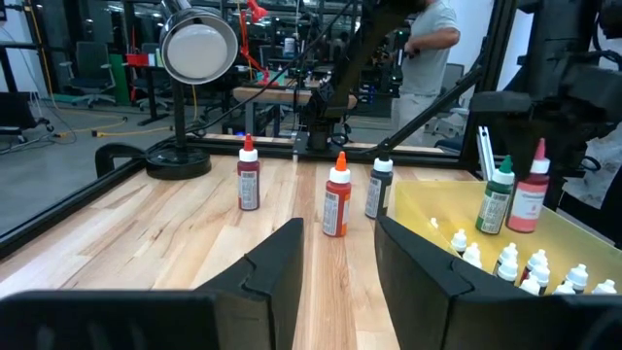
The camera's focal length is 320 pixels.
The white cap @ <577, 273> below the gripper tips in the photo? yes
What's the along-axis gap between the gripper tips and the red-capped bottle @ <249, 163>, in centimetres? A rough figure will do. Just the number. 36
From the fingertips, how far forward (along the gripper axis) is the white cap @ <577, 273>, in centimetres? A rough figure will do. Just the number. 18
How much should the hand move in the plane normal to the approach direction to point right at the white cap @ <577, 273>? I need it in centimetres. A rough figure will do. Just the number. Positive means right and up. (+27, -15)
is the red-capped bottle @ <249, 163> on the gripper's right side no
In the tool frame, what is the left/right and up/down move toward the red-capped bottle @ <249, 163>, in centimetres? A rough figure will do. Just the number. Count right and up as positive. (-11, -9)
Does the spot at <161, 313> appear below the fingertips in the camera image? yes
